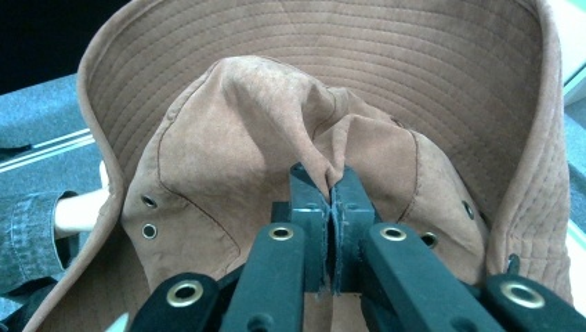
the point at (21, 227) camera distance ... 31.1 centimeters
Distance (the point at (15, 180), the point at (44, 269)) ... 106.1 centimeters
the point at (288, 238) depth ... 6.9 centimeters
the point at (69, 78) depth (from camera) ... 136.0 centimeters
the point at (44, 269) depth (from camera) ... 32.5 centimeters
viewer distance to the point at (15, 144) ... 116.9 centimeters
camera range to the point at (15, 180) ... 108.6 centimeters
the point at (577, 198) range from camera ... 107.5 centimeters
